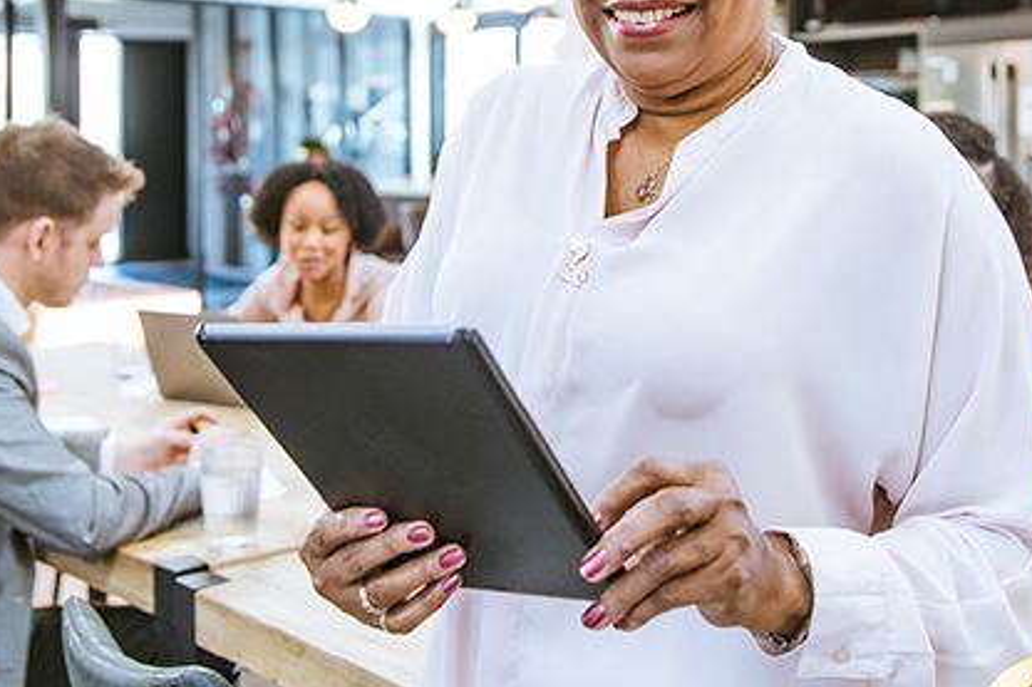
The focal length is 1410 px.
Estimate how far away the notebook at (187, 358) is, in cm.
326.7
